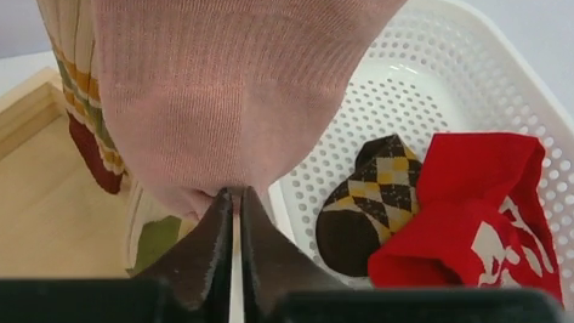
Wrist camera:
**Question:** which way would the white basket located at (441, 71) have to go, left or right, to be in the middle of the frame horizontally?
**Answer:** Left

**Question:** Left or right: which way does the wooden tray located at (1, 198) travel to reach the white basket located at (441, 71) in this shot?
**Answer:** Right

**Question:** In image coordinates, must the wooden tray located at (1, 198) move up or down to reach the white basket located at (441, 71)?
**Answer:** Up

